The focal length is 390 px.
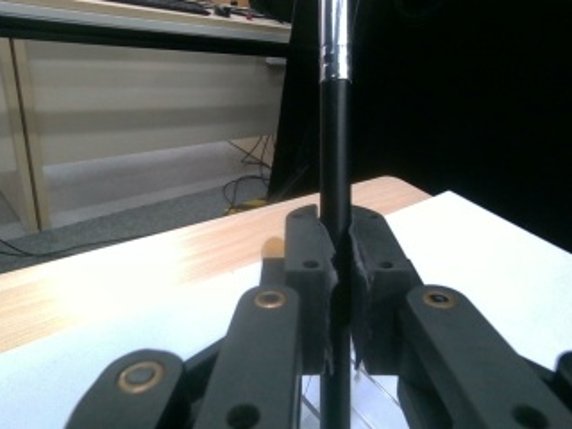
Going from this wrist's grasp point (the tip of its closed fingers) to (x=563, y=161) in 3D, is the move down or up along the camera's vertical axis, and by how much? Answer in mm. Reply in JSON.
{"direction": "up", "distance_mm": 144}

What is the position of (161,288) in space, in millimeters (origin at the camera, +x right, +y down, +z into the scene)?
(-105, 63, 329)

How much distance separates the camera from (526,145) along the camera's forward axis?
1.040 meters

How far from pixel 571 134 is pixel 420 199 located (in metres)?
0.657

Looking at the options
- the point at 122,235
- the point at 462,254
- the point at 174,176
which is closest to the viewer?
the point at 462,254

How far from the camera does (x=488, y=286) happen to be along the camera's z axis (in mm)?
389

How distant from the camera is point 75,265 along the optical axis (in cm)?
33.4

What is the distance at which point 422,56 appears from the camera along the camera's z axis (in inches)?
48.63

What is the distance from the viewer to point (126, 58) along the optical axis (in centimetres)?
128.5

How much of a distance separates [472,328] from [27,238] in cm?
160.2

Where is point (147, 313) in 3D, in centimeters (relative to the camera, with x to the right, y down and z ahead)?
(-9.7, 7.0, 27.4)

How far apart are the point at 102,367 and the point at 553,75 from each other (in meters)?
1.180

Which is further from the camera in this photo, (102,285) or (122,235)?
(122,235)

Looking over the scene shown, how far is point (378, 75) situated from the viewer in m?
1.357

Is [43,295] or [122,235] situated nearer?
[43,295]

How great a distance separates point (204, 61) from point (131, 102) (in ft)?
1.069

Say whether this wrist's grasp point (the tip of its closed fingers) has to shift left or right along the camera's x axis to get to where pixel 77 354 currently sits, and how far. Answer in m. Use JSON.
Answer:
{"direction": "left", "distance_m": 0.139}

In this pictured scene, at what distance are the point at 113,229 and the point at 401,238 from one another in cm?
132.7

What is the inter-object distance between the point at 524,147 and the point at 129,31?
1046 millimetres

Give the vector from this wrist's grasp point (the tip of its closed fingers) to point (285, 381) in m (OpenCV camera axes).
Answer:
(-0.012, 0.015, -0.061)

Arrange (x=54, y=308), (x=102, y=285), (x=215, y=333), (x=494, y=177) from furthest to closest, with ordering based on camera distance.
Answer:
1. (x=494, y=177)
2. (x=102, y=285)
3. (x=54, y=308)
4. (x=215, y=333)

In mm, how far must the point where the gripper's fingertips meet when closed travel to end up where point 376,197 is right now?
472

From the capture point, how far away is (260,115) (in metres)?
1.844

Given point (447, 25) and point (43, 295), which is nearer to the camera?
point (43, 295)

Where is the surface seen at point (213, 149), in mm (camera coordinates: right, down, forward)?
(-394, -357, 2133)

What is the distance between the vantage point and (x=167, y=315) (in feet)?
0.906

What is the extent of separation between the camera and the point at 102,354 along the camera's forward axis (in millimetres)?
241
